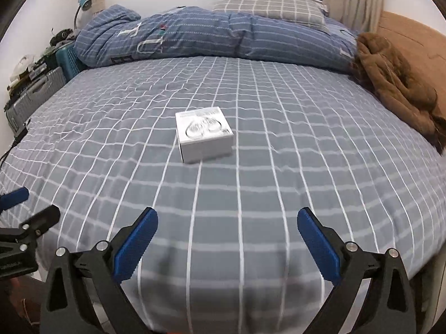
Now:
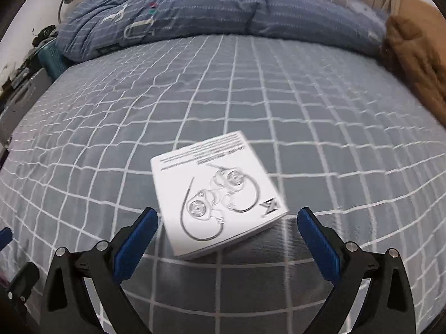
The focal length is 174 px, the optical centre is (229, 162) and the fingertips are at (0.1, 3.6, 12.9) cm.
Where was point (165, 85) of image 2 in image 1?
[174, 90]
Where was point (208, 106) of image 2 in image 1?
[202, 102]
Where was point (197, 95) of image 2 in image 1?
[195, 96]
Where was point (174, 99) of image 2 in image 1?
[181, 97]
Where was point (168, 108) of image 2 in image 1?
[177, 101]
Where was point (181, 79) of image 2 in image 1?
[185, 87]
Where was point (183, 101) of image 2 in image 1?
[186, 98]
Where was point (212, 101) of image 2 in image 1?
[204, 100]
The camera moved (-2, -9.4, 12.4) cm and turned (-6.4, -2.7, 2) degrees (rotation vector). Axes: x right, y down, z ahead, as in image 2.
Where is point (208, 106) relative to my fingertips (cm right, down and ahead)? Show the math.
In image 1: (202, 102)
Lens distortion: too large to triangulate
Estimated depth ≈ 21.1 cm
Right of the camera ≈ -2.6 cm
Down from the camera ≈ -7.1 cm
From the fingertips = (right, down, depth) − fingertips = (-2.6, -7.1, 21.1) − (0.1, 3.6, 12.9) = (-2.7, -10.7, 8.2) cm
If I closed now, would that point be between the fingertips? no
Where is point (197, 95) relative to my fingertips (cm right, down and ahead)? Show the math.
In image 1: (195, 96)
Lens distortion: too large to triangulate
Estimated depth ≈ 22.9 cm
Right of the camera ≈ -4.4 cm
Down from the camera ≈ -9.4 cm
From the fingertips = (right, down, depth) − fingertips = (-4.4, -9.4, 22.9) − (0.1, 3.6, 12.9) = (-4.5, -13.0, 10.0) cm
If I closed now, would that point be between the fingertips? no
